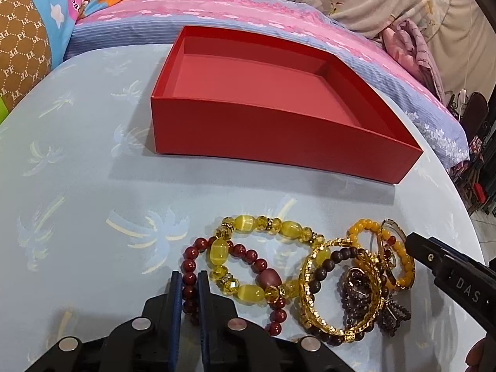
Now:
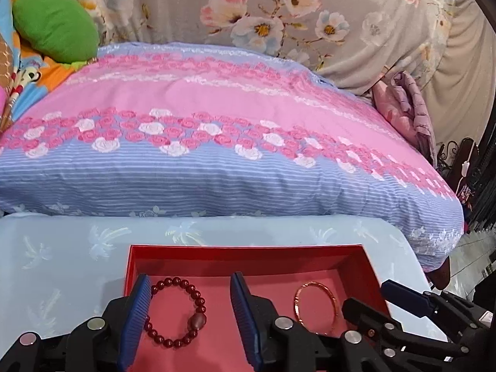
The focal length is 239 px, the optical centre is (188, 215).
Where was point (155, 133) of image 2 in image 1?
[194, 14]
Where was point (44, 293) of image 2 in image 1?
[119, 62]
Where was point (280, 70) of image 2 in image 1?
[294, 9]
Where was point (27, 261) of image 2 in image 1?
[106, 57]
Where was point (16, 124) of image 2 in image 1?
[88, 17]
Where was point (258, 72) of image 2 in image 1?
[275, 7]
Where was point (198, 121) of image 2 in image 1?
[223, 14]
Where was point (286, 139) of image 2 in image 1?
[286, 27]
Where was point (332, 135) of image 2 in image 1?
[328, 37]
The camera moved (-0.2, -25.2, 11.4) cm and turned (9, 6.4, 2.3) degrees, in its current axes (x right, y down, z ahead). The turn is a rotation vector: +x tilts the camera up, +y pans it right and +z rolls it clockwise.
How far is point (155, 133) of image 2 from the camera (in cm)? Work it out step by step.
In image 1: (194, 14)
Lens distortion: too large to triangulate
Estimated depth: about 32.9 cm
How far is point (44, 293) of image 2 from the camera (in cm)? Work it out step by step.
In image 1: (119, 62)
Lens distortion: too large to triangulate
Estimated depth: about 19.6 cm
